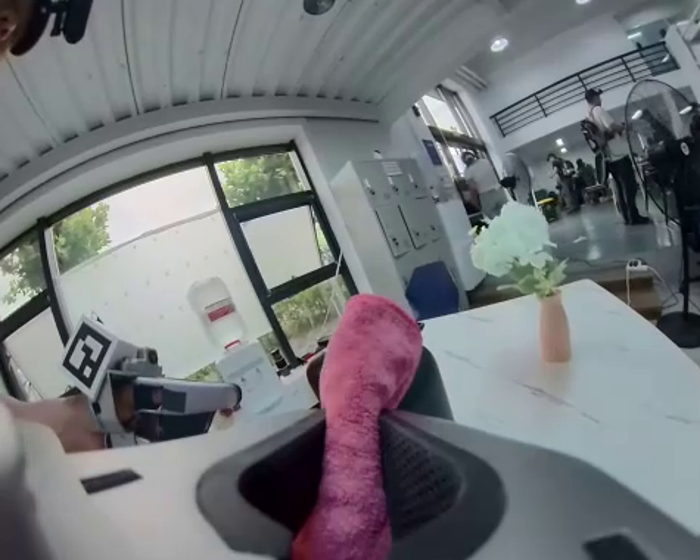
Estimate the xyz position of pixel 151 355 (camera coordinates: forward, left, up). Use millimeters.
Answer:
(204, 237, -85)

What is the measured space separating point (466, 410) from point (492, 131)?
7.438 meters

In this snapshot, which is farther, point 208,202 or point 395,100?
point 395,100

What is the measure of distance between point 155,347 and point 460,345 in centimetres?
215.4

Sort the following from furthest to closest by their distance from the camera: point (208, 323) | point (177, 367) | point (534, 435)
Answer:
point (177, 367)
point (208, 323)
point (534, 435)

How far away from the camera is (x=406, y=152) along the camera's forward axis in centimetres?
287.8

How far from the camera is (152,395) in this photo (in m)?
0.147

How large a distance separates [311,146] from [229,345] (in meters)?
1.997

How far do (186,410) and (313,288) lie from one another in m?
2.104

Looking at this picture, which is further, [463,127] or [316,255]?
[463,127]

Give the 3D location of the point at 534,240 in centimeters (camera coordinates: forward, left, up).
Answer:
(24.2, -24.0, 5.6)

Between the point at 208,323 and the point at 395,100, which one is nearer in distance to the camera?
the point at 208,323

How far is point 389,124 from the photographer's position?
9.055 feet

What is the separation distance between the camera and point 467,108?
506.2 centimetres

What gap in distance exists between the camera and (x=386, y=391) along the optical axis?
3.87 inches

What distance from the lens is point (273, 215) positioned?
2142 mm

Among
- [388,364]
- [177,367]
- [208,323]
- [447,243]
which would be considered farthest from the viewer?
[447,243]

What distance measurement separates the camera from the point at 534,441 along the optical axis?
201mm

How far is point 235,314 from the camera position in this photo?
1.361 meters

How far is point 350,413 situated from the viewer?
0.089m

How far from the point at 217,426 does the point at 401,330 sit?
5.993 feet

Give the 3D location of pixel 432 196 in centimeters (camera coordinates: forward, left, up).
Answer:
(230.2, -89.4, 92.1)

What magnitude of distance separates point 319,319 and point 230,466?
2.230m
